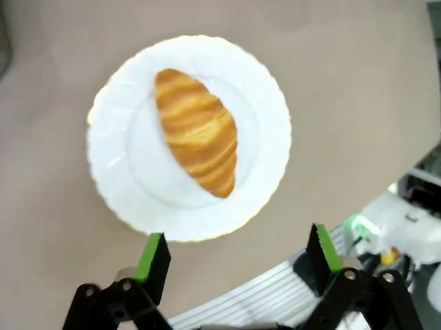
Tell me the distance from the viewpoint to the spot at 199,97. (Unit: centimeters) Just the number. 22.3
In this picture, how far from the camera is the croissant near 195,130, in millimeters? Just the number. 221
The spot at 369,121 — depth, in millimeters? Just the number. 351
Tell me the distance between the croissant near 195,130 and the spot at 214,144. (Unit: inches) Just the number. 0.8
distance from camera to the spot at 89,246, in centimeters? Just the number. 25.9
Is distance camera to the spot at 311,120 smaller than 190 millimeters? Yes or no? no
